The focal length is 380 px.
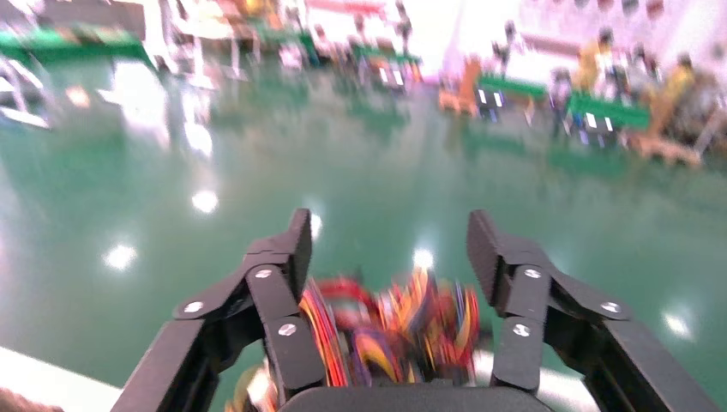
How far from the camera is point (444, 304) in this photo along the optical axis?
39.6cm

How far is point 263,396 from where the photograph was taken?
0.28m

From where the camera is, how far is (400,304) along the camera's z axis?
0.39 meters

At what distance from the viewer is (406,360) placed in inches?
13.82

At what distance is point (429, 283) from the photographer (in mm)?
382

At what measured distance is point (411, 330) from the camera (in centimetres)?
35.5

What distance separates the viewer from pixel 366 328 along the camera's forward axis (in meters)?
0.35
